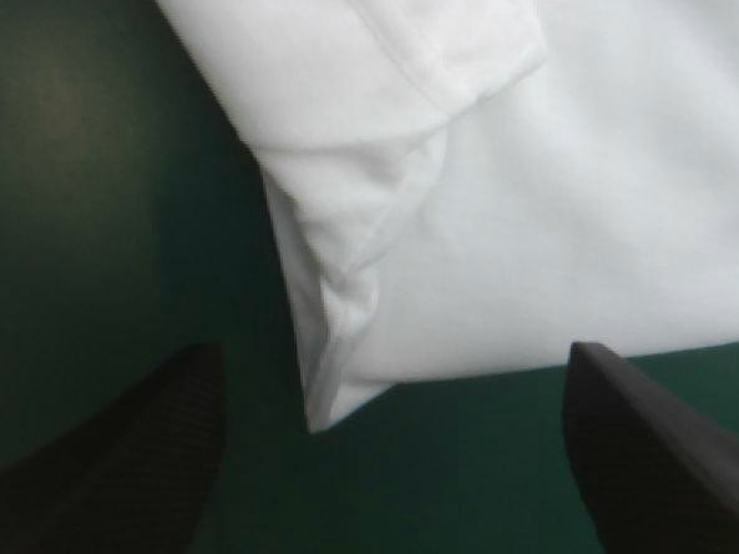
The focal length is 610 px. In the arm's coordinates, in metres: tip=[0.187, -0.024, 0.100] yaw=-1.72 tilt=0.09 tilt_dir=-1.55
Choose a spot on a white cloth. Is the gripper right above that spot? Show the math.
White cloth: pixel (466, 232)
Spot straight below the gripper: (391, 330)
Offset right in the picture: about 0.018 m
Offset up in the picture: about 0.022 m
Picture right, in the arm's axes = (cos(yaw), sin(yaw)) = (cos(-1.72), sin(-1.72)) = (-0.149, -0.989)
Picture up, in the arm's axes = (-sin(yaw), cos(yaw)) = (0.989, -0.149)
Move = offset right * picture right + offset up * picture up = 0.018 * (-0.149, -0.989) + 0.022 * (0.989, -0.149) = (0.019, -0.021) m
Goal = tip + move = (0.187, -0.024) + (0.019, -0.021) = (0.206, -0.045) m
Distance to move = sqrt(0.019^2 + (-0.021)^2) = 0.028 m
Lined up (within 0.02 m)? 0.028 >= 0.02, so no
